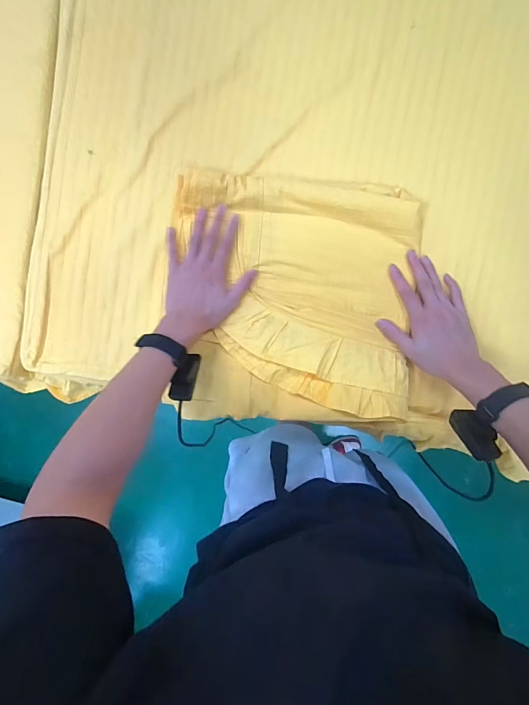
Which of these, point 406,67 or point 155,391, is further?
point 406,67

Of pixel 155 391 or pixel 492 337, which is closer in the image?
pixel 155 391

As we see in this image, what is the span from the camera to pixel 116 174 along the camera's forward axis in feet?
1.750

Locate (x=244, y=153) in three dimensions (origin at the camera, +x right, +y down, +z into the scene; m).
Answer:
(-0.030, -0.303, 0.527)

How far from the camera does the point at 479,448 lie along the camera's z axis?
439 mm

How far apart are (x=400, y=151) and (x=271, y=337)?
0.341 meters

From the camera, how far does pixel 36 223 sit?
0.548 meters

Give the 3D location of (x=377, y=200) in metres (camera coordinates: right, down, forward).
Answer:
(0.158, -0.213, 0.488)

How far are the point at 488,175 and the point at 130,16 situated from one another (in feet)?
1.905

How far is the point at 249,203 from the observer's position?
51.1 cm

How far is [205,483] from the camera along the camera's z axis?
69.6 centimetres

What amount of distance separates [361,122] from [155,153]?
31.3 centimetres

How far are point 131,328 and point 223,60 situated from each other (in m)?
0.424

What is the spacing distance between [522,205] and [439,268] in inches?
5.71

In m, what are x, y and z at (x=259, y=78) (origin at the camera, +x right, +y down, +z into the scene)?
(-0.008, -0.405, 0.514)

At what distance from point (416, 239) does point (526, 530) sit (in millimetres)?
446

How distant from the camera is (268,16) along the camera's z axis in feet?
1.641

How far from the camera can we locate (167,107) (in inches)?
20.60

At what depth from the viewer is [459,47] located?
0.500 metres

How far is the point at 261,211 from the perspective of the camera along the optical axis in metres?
0.520

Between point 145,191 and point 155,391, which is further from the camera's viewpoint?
point 145,191
